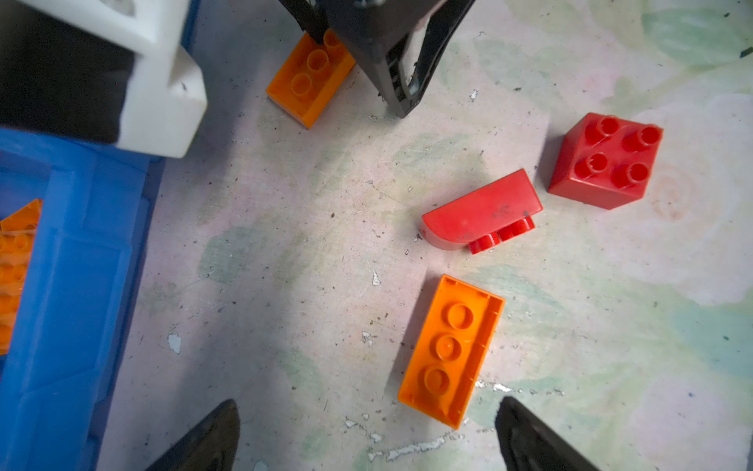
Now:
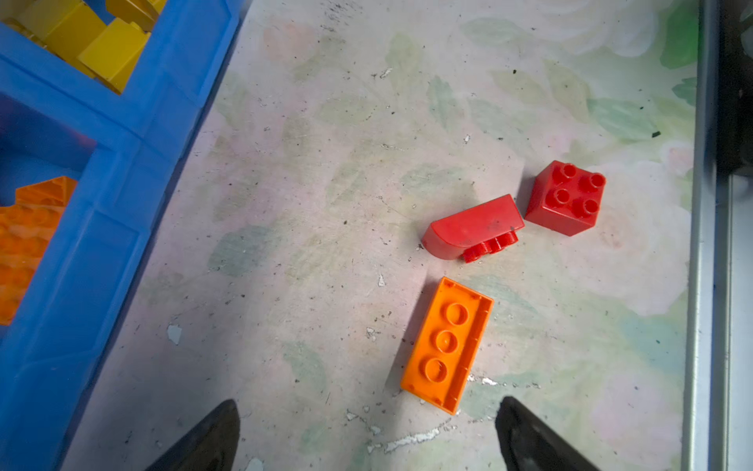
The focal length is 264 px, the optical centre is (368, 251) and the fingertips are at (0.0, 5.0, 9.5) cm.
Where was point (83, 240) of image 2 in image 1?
[57, 268]
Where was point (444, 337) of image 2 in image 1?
[447, 342]
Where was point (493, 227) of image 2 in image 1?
[500, 214]
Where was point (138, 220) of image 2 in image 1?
[116, 236]
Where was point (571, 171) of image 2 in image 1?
[612, 126]
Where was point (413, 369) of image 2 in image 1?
[412, 377]
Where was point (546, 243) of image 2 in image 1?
[576, 221]
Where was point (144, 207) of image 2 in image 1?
[119, 221]
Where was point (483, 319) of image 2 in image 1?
[492, 321]
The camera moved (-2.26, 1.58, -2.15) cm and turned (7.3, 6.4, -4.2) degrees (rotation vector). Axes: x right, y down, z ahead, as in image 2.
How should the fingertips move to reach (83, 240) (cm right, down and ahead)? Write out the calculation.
In image 1: (57, 268)
Lens distortion: small
Corrected for the turn = (57, 268) rotated by (-7.3, -6.4, 4.2) degrees = (-31, 280)
Shift in x = -31 − 83 = -114 px
Pixels from centre = -31 − 368 = -399 px
Depth = (focal length × move right − pixels from centre × move ahead) ÷ shift = (264 × (-2.26) − (-399) × (-2.15)) ÷ (-114) = (-596.64 − 857.85) ÷ (-114) = -1454.49 ÷ (-114) = 12.8 cm
Right of the camera = (x − centre x) × depth ÷ focal length = (83 − 368) × 12.8 ÷ 264 = -13.8 cm
Down from the camera = (y − centre y) × depth ÷ focal length = (240 − 251) × 12.8 ÷ 264 = -0.5 cm
Offset = (right, down, depth) − fingertips = (-13.8, -0.5, 12.8) − (0.0, 5.0, 9.5) = (-13.8, -5.5, 3.3) cm
Between the fingers? no
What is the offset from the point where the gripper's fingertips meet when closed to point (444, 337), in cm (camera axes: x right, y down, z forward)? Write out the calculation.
In image 1: (447, 342)
Lens distortion: small
Corrected for the turn = (447, 342) rotated by (-7.3, -6.4, 4.2) degrees = (411, 383)
Shift in y = 383 − 337 = 46 px
Pixels from centre = 383 − 251 = 132 px
Depth = (focal length × move down − pixels from centre × move ahead) ÷ shift = (264 × 1.58 − 132 × (-2.15)) ÷ 46 = (417.12 − (-283.8)) ÷ 46 = 700.92 ÷ 46 = 15.2 cm
Right of the camera ≈ 4.4 cm
Down from the camera ≈ 4.6 cm
Offset = (right, down, depth) − fingertips = (4.4, 4.6, 15.2) − (0.0, 5.0, 9.5) = (4.4, -0.4, 5.7) cm
Between the fingers? no
